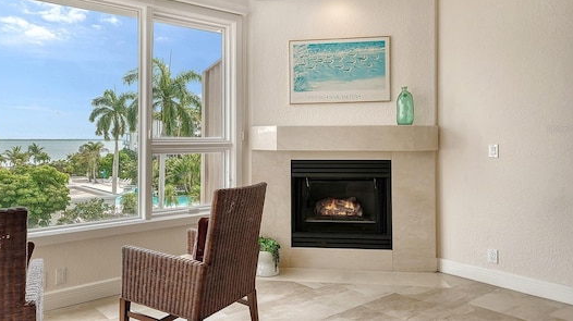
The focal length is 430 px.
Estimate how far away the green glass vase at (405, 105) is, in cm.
374.0
